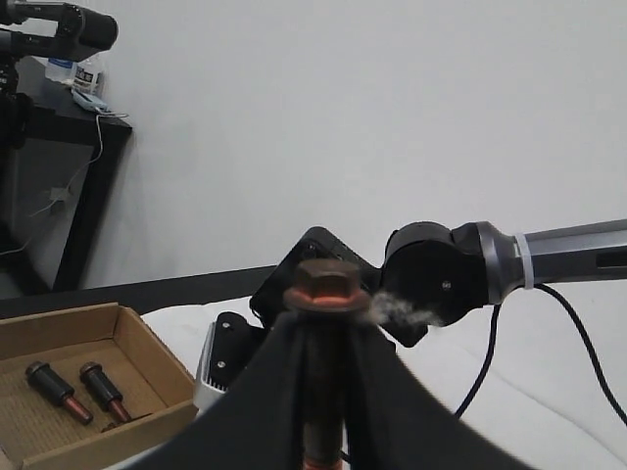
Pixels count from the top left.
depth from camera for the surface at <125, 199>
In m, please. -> About 1.380m.
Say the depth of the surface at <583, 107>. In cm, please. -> That's 60.4cm.
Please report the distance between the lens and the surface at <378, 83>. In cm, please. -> Its depth is about 80.1cm.
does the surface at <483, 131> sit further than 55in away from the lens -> No
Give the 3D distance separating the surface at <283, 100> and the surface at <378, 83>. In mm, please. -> It comes to 219mm.
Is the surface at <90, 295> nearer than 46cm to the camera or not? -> No
